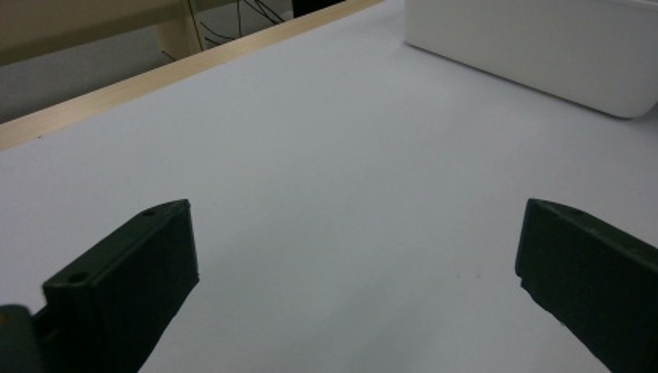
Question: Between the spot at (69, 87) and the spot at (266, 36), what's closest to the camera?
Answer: The spot at (266, 36)

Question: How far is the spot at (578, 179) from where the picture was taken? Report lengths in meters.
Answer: 0.260 m

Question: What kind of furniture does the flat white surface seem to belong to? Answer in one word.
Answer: Table

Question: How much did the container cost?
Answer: Can't tell from the photo.

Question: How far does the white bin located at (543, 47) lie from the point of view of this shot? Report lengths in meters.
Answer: 0.313 m

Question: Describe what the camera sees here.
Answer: Two dark gripper fingers reach in from the left and right over a mostly empty white surface with a light wooden edge. A white plastic container sits at the upper right. Some dark cables can be seen in the background at the top left.

